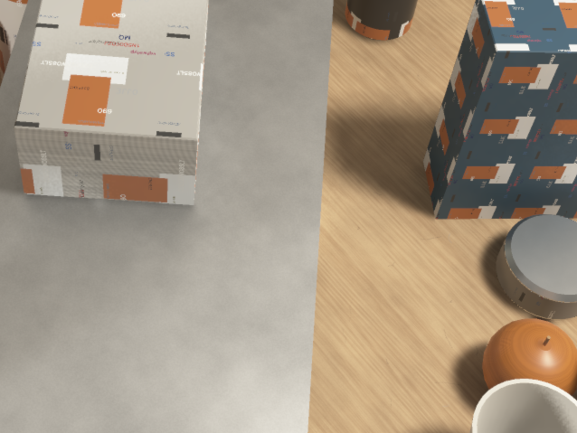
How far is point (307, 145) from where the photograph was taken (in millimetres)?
642

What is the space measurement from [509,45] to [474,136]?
92mm

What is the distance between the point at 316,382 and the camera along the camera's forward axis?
789 mm

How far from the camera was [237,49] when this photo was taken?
0.685 m

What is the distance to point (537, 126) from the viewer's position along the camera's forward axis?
0.805 metres

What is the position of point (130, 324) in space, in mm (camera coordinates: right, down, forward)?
(-83, 57, 555)

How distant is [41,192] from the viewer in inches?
23.44

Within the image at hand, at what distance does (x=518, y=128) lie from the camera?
31.73 inches

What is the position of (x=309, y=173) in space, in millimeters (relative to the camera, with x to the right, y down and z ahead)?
(13, -26, 629)

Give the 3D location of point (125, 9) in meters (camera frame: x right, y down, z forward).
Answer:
(-0.095, -0.121, 0.612)

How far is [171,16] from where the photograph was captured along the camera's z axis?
612 millimetres

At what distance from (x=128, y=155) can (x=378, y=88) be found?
17.82 inches

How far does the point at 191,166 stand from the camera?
577 mm

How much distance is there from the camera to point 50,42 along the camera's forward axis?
590 millimetres

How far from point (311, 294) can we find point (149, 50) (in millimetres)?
165

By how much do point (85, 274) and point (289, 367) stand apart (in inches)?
4.82
